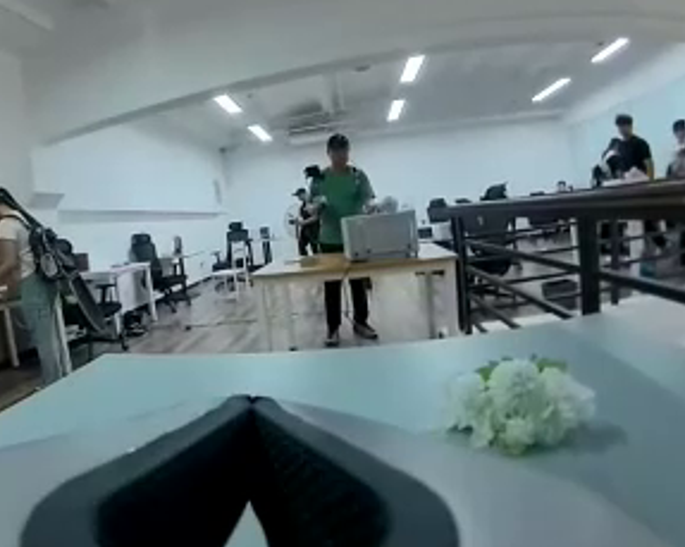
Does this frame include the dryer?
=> no
What's the distance between the flowers @ (521,404) and the point at (103,82)? Use metres. Just the number.
=> 3.36
